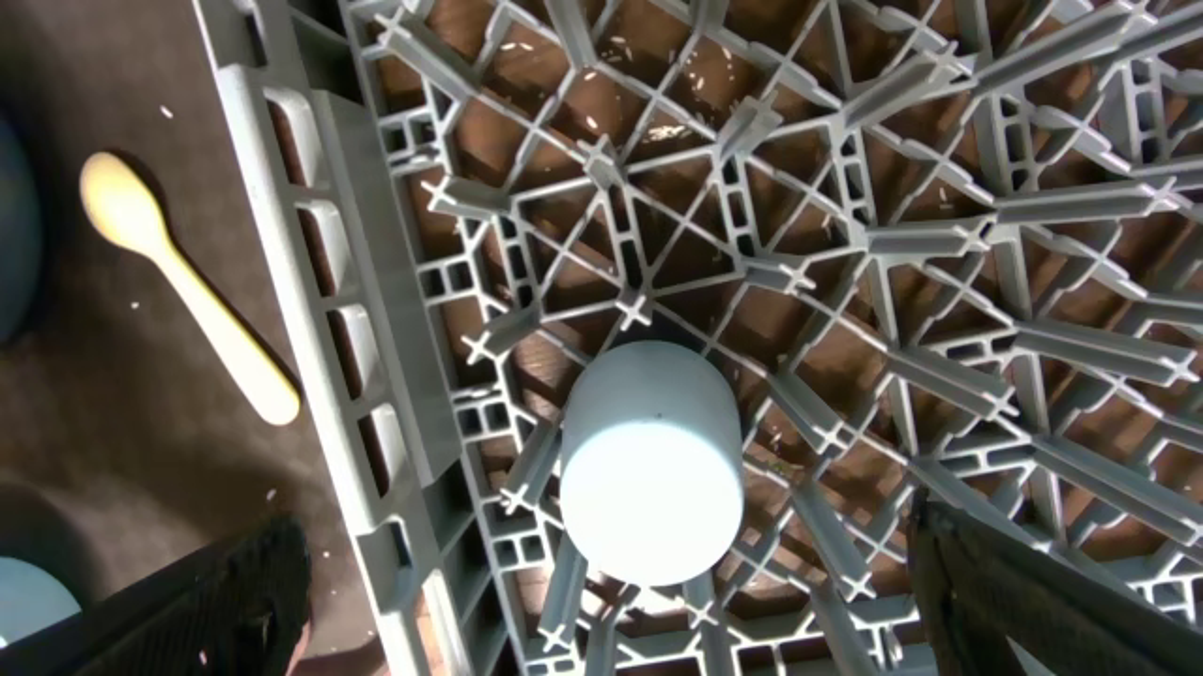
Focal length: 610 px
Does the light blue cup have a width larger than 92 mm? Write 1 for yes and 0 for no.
0
